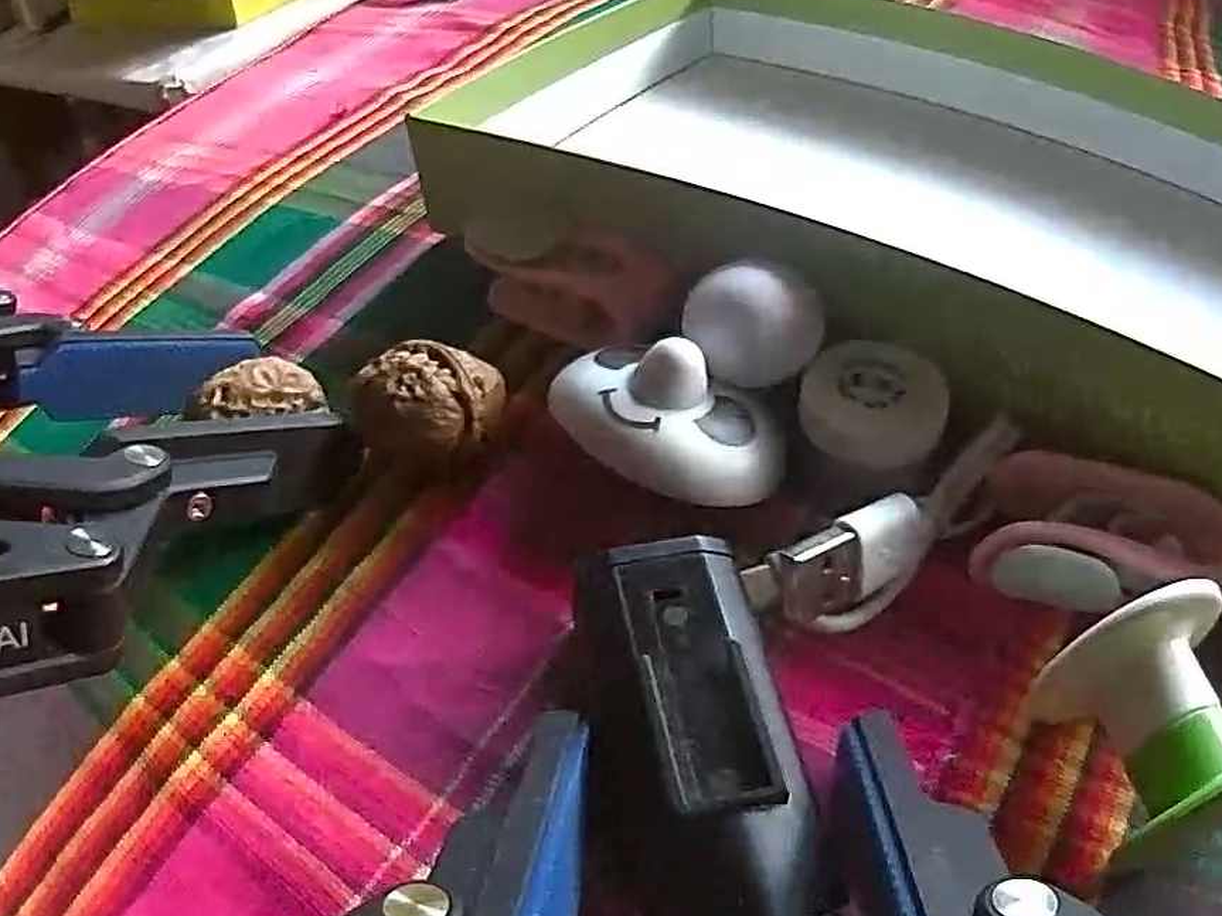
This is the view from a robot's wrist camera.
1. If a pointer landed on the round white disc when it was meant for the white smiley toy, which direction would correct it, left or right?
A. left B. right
A
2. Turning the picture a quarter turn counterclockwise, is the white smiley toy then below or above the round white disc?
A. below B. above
A
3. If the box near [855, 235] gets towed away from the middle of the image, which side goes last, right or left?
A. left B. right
A
